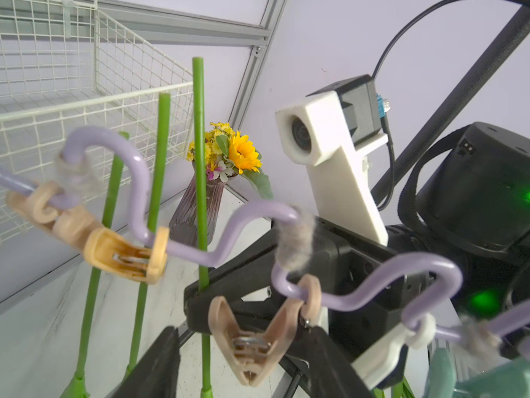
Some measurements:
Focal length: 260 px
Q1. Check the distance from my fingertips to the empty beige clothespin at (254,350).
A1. The distance separating the empty beige clothespin at (254,350) from the fingertips is 2.2cm.

